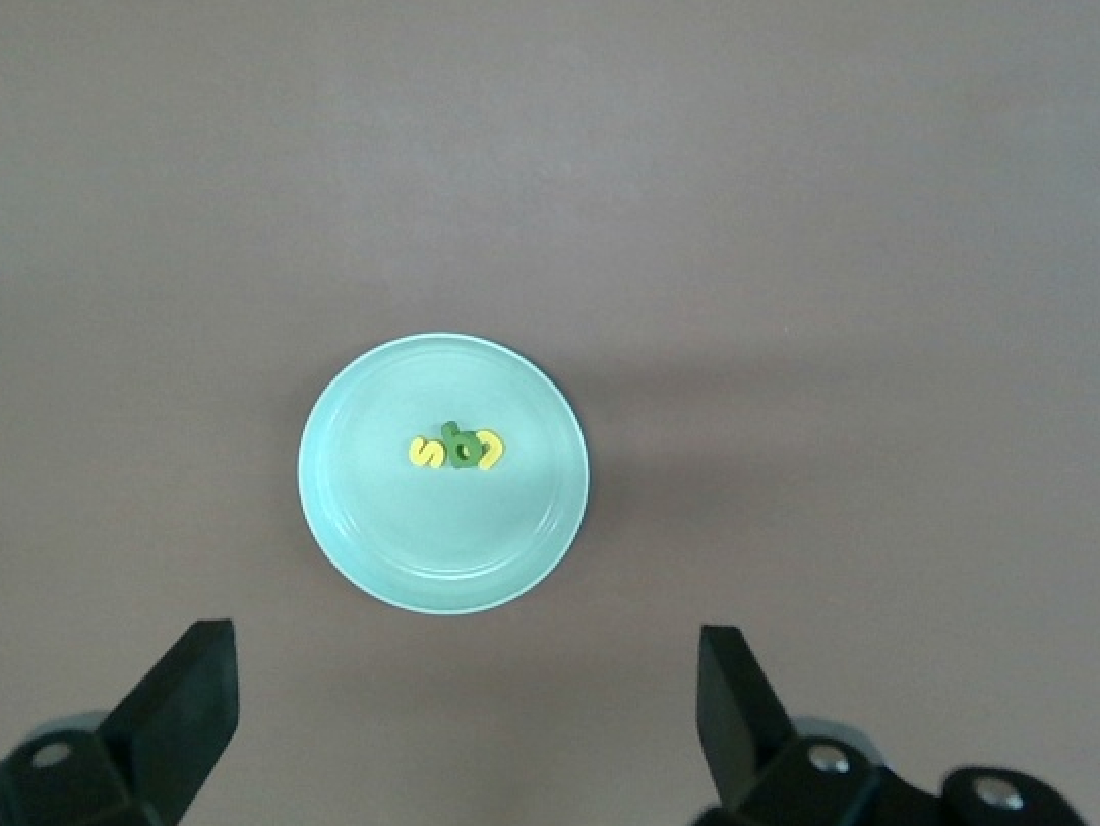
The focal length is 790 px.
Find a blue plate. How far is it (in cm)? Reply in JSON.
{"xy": [444, 468], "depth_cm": 55.6}
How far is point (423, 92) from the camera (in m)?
0.528
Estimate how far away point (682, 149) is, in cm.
53.1
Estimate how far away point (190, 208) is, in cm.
54.1
